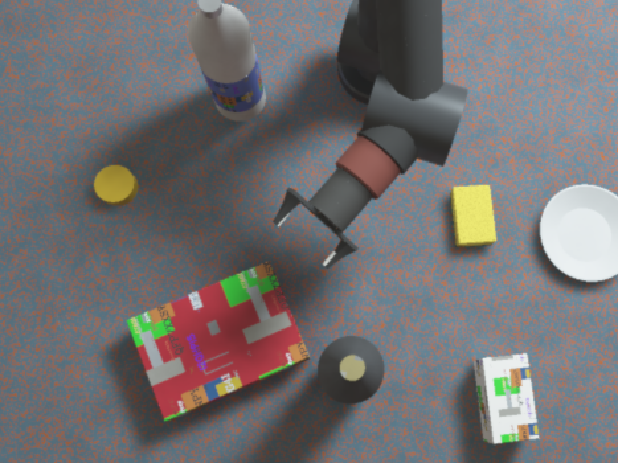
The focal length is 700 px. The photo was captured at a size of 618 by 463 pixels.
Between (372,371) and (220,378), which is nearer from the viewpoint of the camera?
(372,371)

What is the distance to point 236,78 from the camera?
1.088m

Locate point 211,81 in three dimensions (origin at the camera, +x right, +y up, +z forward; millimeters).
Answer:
(-148, 231, 1112)

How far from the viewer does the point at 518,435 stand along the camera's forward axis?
1.040 m

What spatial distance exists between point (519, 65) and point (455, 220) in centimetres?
33.1

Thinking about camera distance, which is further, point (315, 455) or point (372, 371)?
point (315, 455)

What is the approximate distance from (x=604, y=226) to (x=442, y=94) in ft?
1.577

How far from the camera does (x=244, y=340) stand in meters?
1.101

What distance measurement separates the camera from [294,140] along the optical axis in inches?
48.73

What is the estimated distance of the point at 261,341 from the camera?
3.609 ft

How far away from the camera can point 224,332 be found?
3.626 ft

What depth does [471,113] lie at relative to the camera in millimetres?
1239

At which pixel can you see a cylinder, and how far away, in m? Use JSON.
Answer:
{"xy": [115, 185], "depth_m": 1.204}

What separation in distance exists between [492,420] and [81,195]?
0.765 metres

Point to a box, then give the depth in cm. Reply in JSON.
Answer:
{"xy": [506, 398], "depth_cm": 105.3}

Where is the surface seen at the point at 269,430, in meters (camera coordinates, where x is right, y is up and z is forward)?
(-0.062, -0.317, 1.131)

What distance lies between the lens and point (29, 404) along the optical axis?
115.6cm

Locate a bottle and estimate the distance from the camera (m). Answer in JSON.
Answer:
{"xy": [351, 369], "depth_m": 0.842}

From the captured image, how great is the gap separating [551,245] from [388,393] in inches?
14.74

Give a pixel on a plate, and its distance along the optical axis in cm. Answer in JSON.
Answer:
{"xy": [588, 233], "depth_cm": 117.8}
